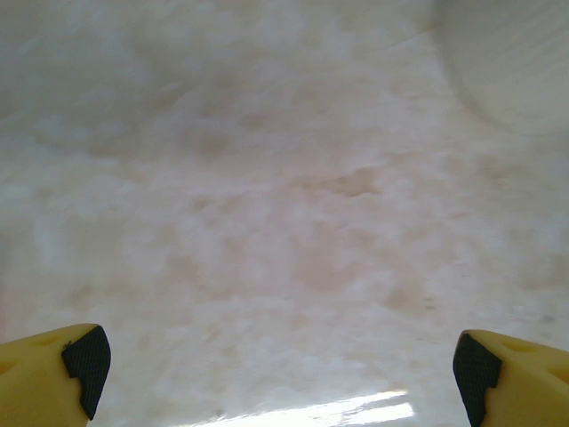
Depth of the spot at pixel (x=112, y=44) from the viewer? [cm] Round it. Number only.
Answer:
30
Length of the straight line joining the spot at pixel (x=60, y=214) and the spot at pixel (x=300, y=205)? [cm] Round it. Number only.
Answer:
20
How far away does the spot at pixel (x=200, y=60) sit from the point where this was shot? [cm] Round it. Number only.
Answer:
32
